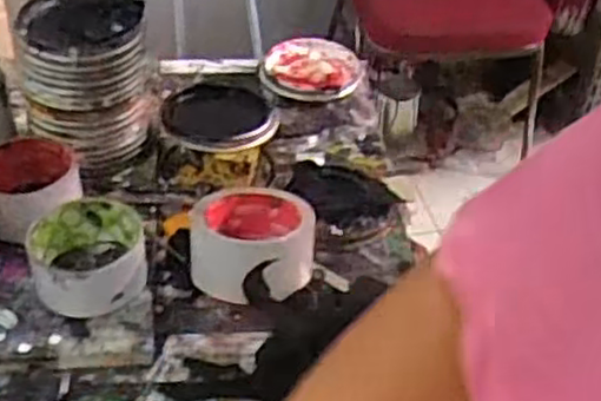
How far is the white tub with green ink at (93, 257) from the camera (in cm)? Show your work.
Endpoints: (27, 257), (147, 257)
Real span ~ 9.0 cm
Span in the image = 147 - 27 = 120 px
Focal length ~ 850 px
Depth = focal length * real span / span in the image = 850 * 9.0 / 120 = 63.8 cm
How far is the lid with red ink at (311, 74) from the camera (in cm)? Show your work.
Endpoints: (259, 70), (364, 69)
Real span ~ 10.8 cm
Span in the image = sqrt((364 - 259)**2 + (70 - 69)**2) = 105 px
Depth = focal length * real span / span in the image = 850 * 10.8 / 105 = 87.4 cm
